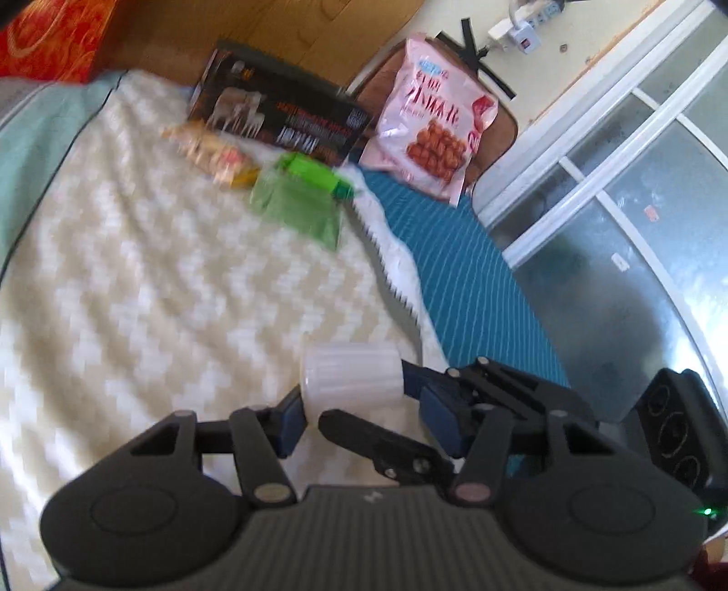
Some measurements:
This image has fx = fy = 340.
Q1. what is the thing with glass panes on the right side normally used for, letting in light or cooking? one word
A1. light

Q2. Checking: how far is the pink bag at 428,123 from my camera right now (m)?
A2. 0.435 m

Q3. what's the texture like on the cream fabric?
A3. it has a raised, wavy zigzag texture.

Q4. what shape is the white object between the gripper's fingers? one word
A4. cylinder

Q5. Which one is more distant from the lens: the cream zigzag blanket at 159,273 or the black box at 282,114?
A5. the black box

